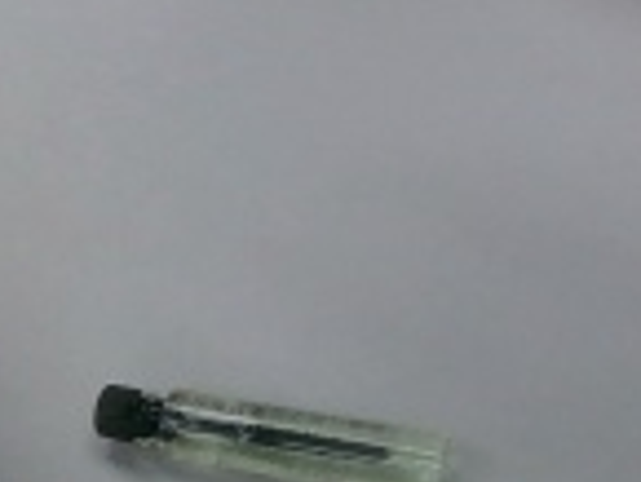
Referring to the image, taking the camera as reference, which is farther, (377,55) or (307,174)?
(377,55)

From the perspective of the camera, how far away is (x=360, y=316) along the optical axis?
0.16m

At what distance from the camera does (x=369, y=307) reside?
0.529ft

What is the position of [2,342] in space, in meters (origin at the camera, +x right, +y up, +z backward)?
(-0.054, -0.017, -0.163)

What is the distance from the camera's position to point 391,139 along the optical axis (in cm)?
18.7

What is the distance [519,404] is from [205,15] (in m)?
0.12

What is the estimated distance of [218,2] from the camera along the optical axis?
22.2 centimetres

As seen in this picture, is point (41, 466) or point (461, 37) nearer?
point (41, 466)

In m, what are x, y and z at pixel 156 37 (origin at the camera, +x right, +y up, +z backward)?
(-0.036, 0.045, -0.215)

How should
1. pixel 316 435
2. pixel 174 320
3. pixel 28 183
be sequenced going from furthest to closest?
pixel 28 183 → pixel 174 320 → pixel 316 435

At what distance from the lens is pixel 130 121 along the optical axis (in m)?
0.20

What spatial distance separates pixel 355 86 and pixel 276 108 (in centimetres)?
1.7

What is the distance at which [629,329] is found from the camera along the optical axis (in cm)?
15.3

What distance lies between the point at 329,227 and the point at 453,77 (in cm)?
4.6

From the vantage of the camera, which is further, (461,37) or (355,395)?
(461,37)

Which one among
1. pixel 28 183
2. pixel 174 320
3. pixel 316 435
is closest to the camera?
pixel 316 435

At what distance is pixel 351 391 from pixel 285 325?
0.02 metres

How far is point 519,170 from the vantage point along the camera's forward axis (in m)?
0.18

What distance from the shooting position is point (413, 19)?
0.21 metres

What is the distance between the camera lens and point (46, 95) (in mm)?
206

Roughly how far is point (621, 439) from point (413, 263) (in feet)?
0.15

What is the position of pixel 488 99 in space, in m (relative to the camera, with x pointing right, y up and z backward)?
(0.033, 0.028, -0.192)
